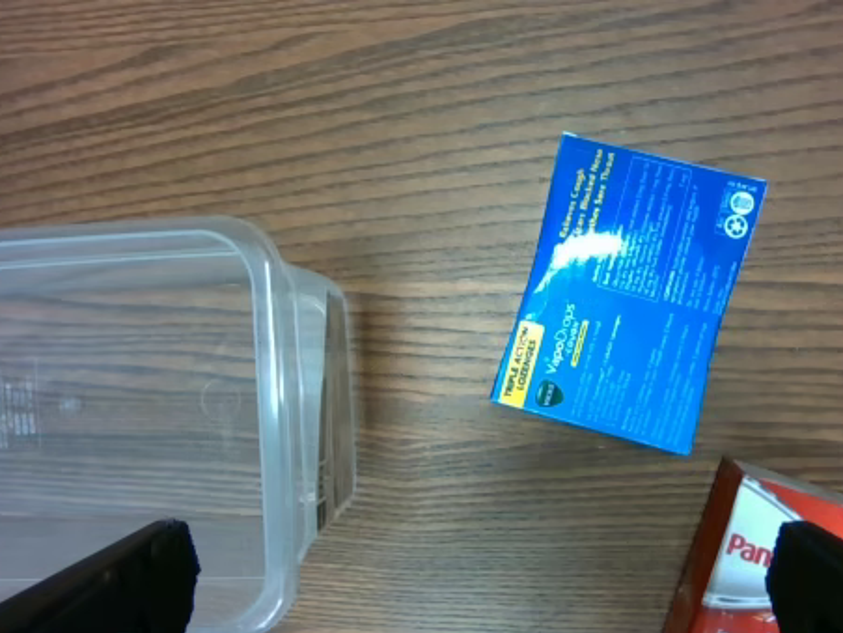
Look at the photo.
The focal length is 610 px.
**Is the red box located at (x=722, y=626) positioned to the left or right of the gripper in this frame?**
right

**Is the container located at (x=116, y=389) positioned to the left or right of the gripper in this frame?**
left

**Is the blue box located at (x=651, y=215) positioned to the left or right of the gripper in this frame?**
right

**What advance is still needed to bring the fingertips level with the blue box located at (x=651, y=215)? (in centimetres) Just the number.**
16.4

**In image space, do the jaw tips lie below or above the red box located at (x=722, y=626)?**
above

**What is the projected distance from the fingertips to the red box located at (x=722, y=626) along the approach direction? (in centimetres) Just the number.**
9.3

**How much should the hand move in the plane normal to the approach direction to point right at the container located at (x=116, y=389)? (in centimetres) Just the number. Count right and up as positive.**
(-18.0, -7.9)

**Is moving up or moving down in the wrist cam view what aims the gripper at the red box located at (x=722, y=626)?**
down

